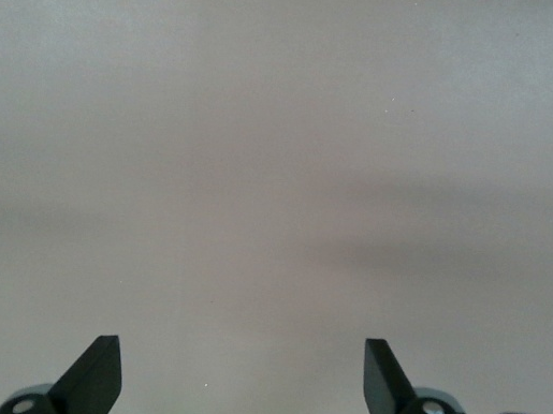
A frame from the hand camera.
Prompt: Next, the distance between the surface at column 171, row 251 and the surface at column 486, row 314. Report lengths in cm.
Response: 45.1 cm

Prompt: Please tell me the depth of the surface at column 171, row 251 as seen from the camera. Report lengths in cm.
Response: 56.0 cm

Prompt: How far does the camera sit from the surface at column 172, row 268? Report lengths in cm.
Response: 56.8 cm

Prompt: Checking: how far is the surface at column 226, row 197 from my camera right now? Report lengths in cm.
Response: 54.1 cm

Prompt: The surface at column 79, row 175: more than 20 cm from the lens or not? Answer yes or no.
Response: Yes

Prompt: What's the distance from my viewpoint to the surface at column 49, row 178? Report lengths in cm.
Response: 52.8 cm

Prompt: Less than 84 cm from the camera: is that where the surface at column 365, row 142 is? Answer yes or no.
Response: Yes

